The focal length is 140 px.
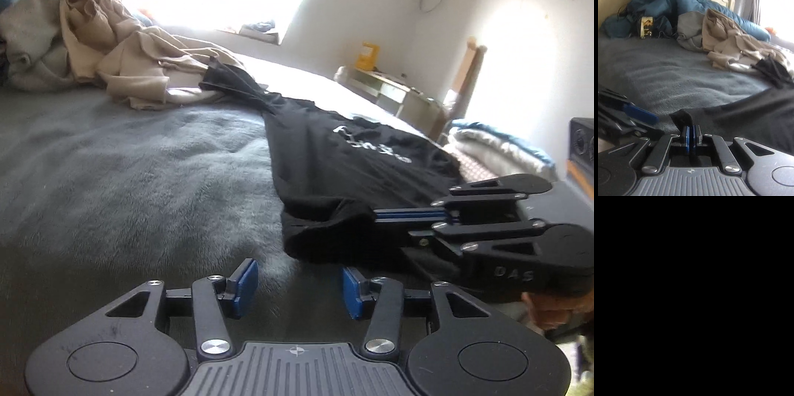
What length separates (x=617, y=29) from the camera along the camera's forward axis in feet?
2.358

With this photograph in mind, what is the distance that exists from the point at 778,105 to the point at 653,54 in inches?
17.56

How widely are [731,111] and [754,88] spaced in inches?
5.64

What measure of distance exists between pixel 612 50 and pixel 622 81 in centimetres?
29.3

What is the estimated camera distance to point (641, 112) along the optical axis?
0.667 ft

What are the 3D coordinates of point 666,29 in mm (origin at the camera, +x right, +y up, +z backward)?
(-175, 407, -762)

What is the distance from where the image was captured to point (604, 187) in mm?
40

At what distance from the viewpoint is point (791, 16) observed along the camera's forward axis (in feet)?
6.058

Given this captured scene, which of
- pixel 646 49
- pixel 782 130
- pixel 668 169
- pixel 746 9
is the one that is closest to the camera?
pixel 668 169

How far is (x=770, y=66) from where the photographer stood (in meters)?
0.457

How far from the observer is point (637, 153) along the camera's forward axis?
0.220ft

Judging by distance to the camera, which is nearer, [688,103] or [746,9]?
[688,103]

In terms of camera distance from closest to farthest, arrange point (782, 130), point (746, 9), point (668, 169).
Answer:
point (668, 169) < point (782, 130) < point (746, 9)

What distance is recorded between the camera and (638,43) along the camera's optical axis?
60.6 centimetres

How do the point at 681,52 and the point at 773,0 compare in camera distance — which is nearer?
the point at 681,52

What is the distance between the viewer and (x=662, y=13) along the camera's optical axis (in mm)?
762

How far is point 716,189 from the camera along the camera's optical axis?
0.047 metres

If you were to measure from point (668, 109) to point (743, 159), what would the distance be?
205 millimetres

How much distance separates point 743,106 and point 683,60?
11.11 inches

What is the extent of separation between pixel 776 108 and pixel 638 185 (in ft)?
1.036

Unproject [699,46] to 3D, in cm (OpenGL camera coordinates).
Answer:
(1.7, 23.1, -60.5)

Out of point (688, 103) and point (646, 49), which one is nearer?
point (688, 103)

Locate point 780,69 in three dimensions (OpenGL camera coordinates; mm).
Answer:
(326, 109, -468)
